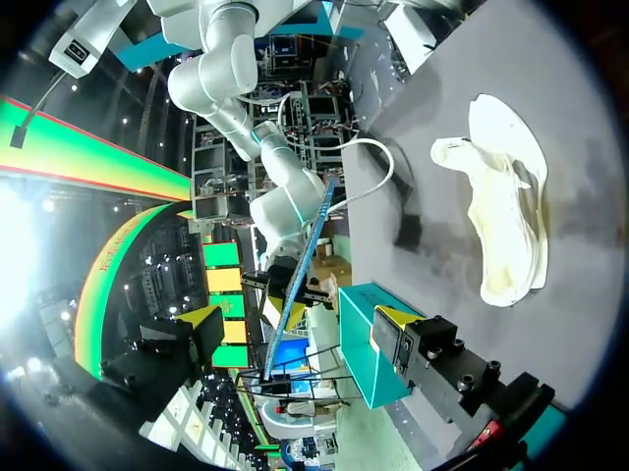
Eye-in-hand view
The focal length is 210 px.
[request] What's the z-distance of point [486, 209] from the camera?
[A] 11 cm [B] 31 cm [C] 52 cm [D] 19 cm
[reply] [D] 19 cm
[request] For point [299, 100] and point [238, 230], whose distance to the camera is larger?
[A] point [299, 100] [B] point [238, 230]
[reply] [B] point [238, 230]
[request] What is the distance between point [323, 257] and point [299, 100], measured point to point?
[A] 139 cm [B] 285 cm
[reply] [B] 285 cm
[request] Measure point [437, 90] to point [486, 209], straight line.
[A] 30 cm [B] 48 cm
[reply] [A] 30 cm
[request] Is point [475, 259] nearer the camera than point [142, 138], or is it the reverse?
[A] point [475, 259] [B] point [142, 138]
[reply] [A] point [475, 259]
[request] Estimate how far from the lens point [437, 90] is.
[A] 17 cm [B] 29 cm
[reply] [B] 29 cm
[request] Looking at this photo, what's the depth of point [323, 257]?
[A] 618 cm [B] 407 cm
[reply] [B] 407 cm
